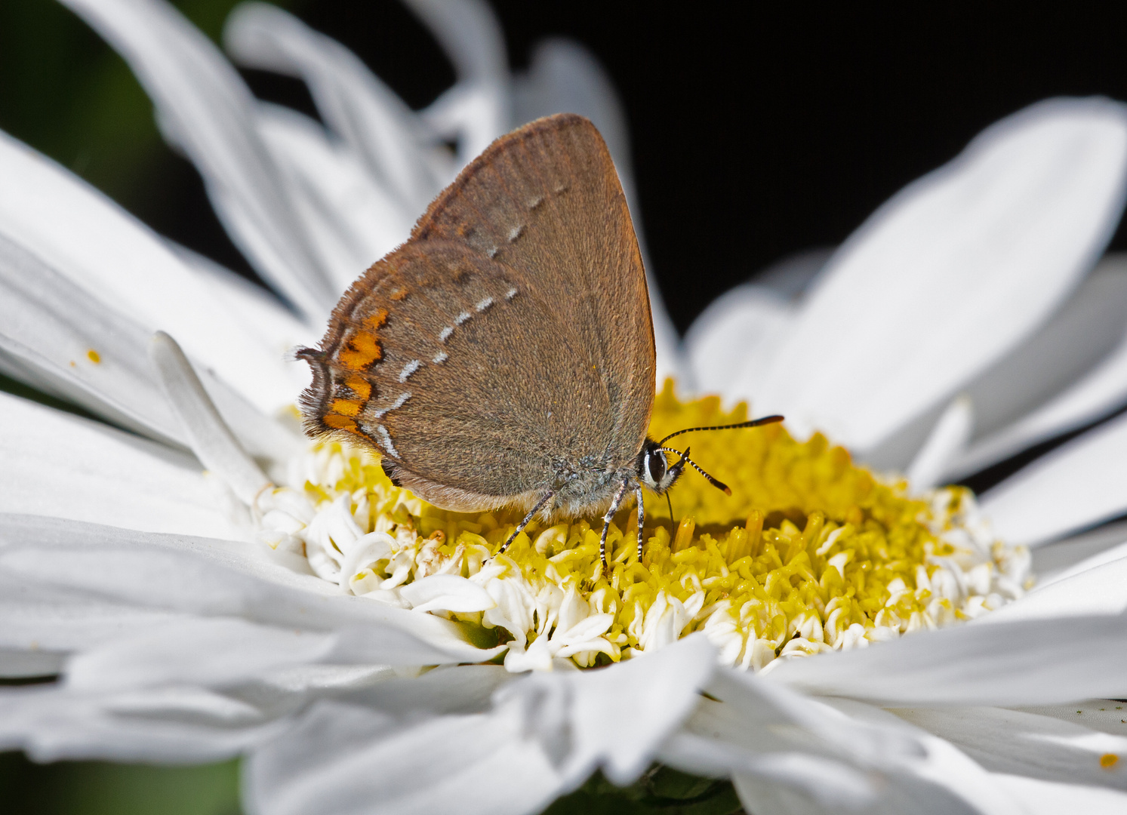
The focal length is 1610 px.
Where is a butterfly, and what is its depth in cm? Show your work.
Position in the image: (506, 340)
Opposite edges: (500, 550), (550, 118)
Size in the image = sqrt((550 - 500)**2 + (550 - 118)**2) = 435 px
Real size ~ 1.8 cm
Depth = focal length * real size / size in the image = 1610 * 1.8 / 435 = 6.7 cm
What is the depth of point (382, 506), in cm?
6.8
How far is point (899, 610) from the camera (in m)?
0.07
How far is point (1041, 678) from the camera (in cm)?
5.2
